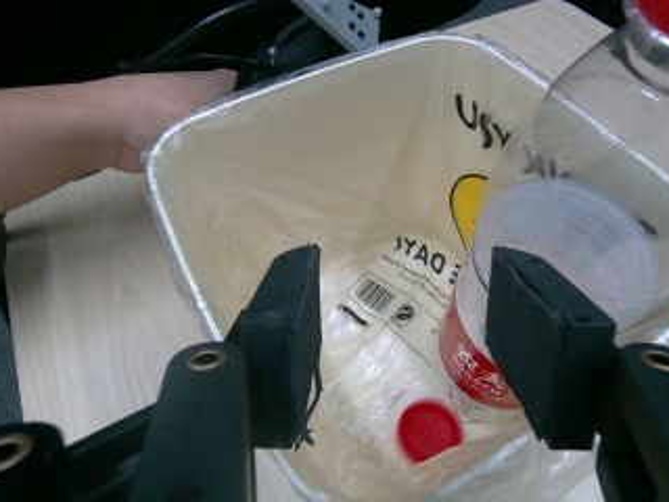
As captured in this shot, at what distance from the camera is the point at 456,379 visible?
217 millimetres

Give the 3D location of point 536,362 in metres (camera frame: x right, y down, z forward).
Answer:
(0.035, 0.020, 0.077)

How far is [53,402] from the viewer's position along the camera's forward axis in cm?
26.6

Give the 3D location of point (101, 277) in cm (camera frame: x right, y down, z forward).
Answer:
(-15.5, 1.7, 31.3)

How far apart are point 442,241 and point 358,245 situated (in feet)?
0.182

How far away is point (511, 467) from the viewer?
0.103m

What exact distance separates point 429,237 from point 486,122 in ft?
0.327

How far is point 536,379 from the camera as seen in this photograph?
7.7cm

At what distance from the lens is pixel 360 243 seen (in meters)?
0.291

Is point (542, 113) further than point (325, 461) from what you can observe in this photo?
No

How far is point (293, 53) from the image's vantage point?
0.854ft

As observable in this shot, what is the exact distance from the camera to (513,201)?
126 millimetres

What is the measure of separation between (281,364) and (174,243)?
8.4cm

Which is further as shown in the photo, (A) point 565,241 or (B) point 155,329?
(B) point 155,329

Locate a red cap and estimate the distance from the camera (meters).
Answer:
(425, 429), 0.235 meters

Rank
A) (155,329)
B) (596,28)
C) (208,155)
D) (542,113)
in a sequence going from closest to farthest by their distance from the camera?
(542,113) → (208,155) → (155,329) → (596,28)

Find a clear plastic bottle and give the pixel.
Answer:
(632, 178)

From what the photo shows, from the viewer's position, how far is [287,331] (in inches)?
2.85

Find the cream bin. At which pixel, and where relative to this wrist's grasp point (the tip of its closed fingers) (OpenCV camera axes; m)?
(237, 197), offset (-0.061, -0.031, 0.100)

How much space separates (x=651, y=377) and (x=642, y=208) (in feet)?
0.176
